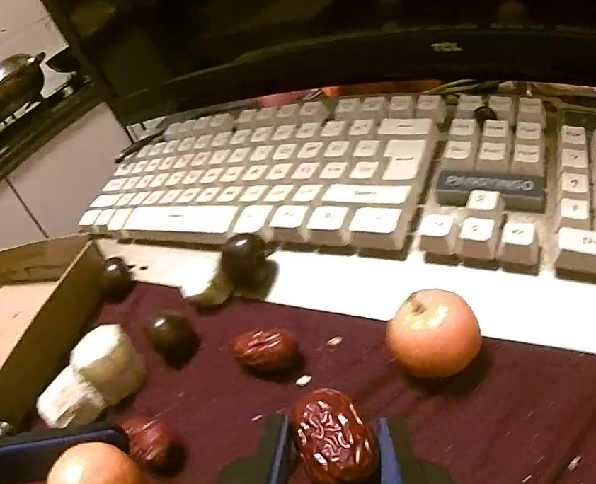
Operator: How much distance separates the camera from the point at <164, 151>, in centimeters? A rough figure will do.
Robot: 35 centimeters
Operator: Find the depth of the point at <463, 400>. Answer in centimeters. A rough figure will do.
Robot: 15 centimeters
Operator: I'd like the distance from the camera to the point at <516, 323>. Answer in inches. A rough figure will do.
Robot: 6 inches
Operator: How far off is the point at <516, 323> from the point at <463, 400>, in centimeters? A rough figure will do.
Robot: 4 centimeters
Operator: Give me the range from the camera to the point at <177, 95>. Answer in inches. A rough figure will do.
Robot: 15 inches
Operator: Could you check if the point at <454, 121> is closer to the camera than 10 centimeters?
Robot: nope
